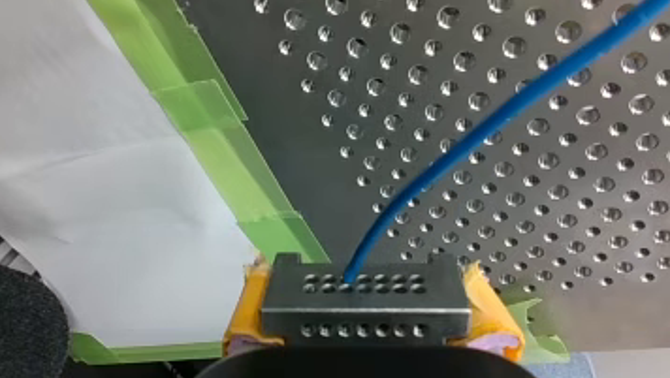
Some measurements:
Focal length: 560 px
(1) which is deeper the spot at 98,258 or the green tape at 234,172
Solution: spot at 98,258
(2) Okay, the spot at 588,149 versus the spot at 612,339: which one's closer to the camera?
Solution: spot at 588,149
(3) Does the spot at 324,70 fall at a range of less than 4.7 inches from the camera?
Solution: no
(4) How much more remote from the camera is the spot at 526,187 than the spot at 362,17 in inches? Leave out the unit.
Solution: 1.5
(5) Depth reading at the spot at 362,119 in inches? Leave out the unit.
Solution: 10.4
